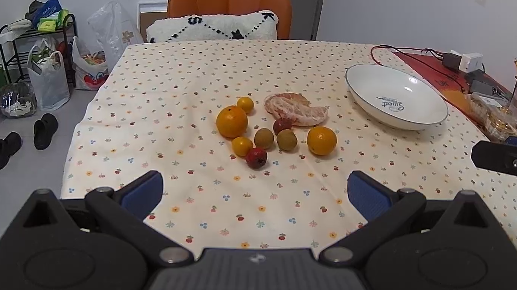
Query: Tell me if the small orange fruit located at column 232, row 121 is wider than 60mm. Write 1 for yes and 0 for no.
Result: 0
Query: Distance between the small orange fruit located at column 232, row 121 and the red fruit located at column 256, row 156 please
Answer in a sentence.
Result: Measured point to point, the small orange fruit located at column 232, row 121 and the red fruit located at column 256, row 156 are 61mm apart.
Query: What's the camera depth reading for the red fruit located at column 256, row 156? Answer in a sentence.
Result: Relative to the camera, the red fruit located at column 256, row 156 sits at a depth of 318mm.
